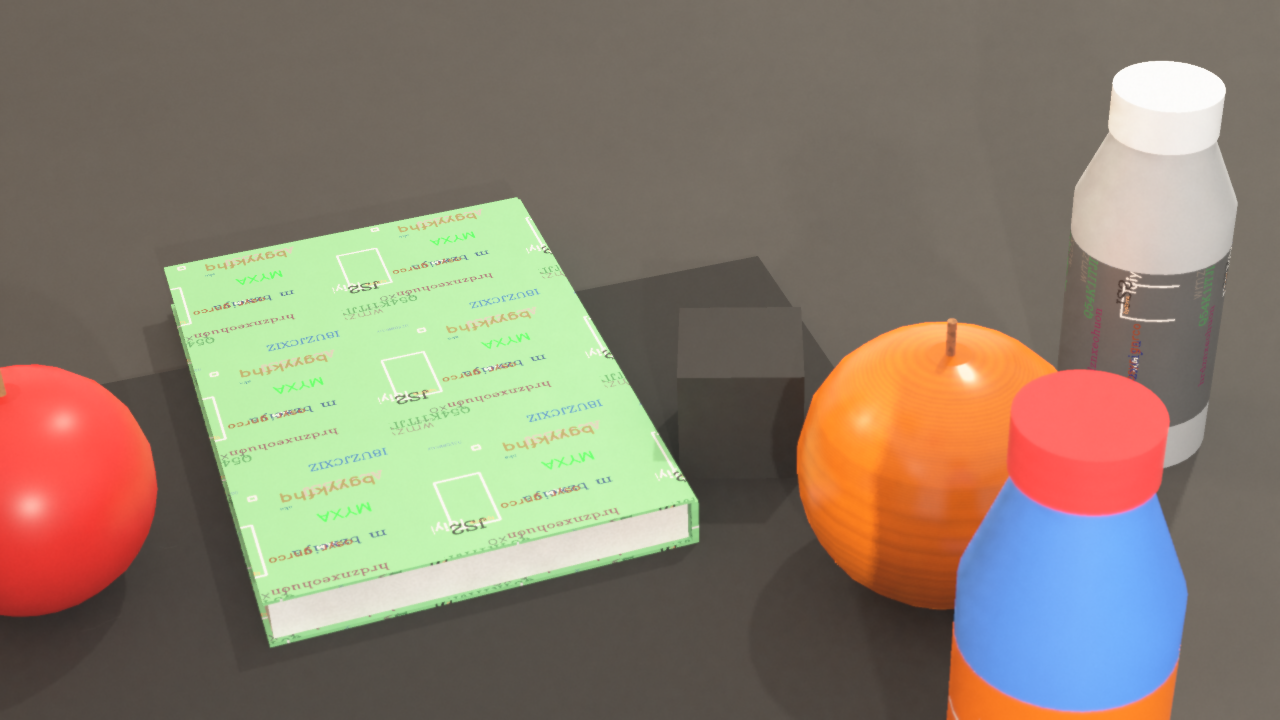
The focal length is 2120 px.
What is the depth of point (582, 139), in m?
0.80
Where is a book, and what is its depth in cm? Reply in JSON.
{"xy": [418, 419], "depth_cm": 62.5}
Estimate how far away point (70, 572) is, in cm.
55.5
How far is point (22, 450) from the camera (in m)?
0.55
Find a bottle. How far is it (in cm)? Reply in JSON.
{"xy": [1153, 245], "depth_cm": 57.9}
